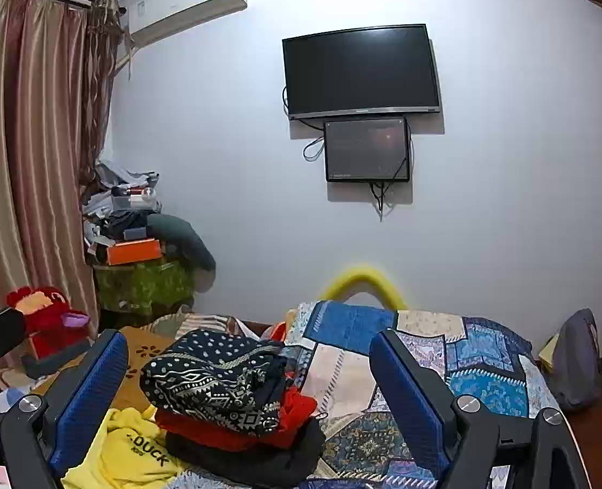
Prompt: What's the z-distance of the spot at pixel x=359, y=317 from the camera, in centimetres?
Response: Maybe 86.9 centimetres.

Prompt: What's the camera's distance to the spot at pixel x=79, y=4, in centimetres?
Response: It's about 142.3 centimetres away.

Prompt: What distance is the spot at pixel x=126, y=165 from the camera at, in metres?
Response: Roughly 1.943 metres from the viewpoint.

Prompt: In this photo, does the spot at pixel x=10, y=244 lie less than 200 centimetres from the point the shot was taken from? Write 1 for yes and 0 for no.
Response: 1

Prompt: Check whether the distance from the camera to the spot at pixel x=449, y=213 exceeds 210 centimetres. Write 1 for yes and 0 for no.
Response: 0

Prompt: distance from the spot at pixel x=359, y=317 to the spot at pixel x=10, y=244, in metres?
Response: I'd say 1.584 metres.

